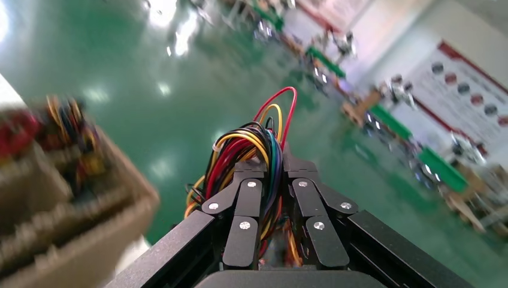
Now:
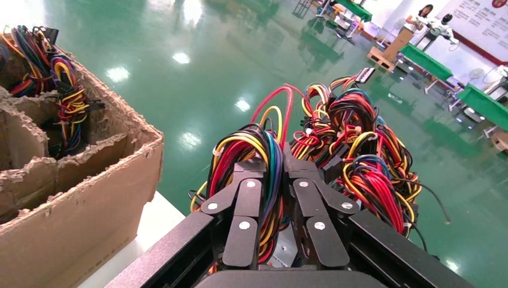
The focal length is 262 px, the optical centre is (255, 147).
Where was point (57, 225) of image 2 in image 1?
[75, 265]
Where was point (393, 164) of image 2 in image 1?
hidden
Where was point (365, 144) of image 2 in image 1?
hidden
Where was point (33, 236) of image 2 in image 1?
[59, 274]
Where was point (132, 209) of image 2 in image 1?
[123, 251]
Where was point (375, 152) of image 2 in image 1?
hidden
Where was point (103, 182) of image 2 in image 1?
[114, 233]
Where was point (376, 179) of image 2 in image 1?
hidden
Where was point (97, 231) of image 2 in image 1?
[94, 269]
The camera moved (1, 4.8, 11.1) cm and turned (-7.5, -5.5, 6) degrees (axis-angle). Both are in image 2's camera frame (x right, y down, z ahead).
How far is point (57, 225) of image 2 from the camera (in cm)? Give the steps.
Match in image 1: (75, 265)
Lens distortion: small
Corrected for the turn = (75, 265) rotated by (7.5, 5.5, -6) degrees = (127, 236)
Disparity in x = 127 - 57 = 70 px
Pixels from centre = 127 - 255 = -128 px
Depth = (focal length * move right - pixels from centre * move ahead) / disparity = (262 * 1 - (-128) * 11.1) / 70 = (262 - (-1420.8)) / 70 = 1682.8 / 70 = 24.0 cm
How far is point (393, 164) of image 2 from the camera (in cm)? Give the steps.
Match in image 1: hidden, so can't triangulate
Depth by eye ~ 24.2 cm
